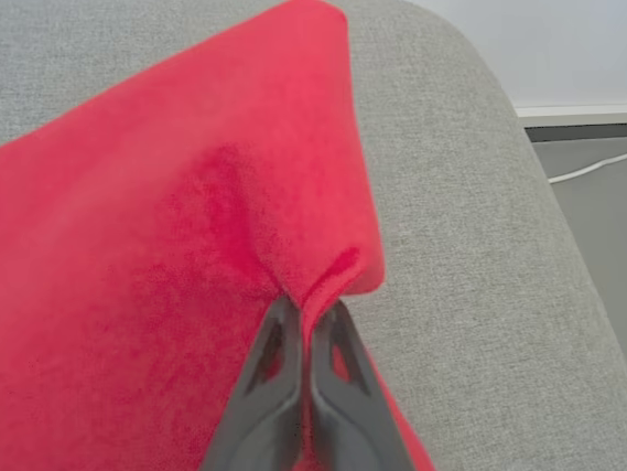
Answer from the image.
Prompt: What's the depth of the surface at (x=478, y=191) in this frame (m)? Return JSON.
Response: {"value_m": 0.276}

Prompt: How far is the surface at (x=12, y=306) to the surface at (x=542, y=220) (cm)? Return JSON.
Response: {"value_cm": 24.3}

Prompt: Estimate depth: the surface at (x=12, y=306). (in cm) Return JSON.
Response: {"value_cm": 16.2}

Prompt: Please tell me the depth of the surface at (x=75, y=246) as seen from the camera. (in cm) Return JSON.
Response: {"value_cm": 16.7}

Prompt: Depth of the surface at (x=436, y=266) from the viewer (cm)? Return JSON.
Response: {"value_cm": 24.5}

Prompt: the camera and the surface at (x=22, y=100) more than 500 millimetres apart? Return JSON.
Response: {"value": false}

